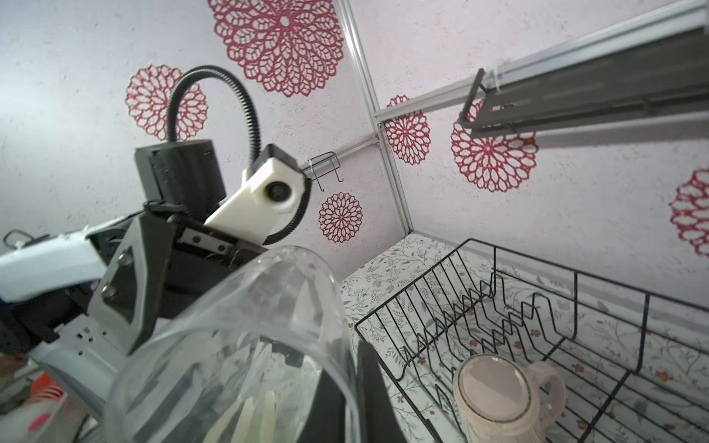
Input: whats closer to the camera point (322, 83) or point (611, 50)
Output: That's point (611, 50).
Input: In the actual world, point (298, 74) is how far from point (511, 257), in inches?
Output: Looks like 30.5in.
Input: I need to know if point (531, 289) is closer than 12in to the camera. (yes/no)
Output: no
Input: Guess how far point (85, 205) is from the lens. [inches]
Output: About 22.7in from the camera.
Input: Kindly provide the distance between point (85, 205) and point (611, 50). [inches]
Output: Looks like 40.1in.
Input: Depth reading at point (511, 257), in inches?
Output: The depth is 25.4in.
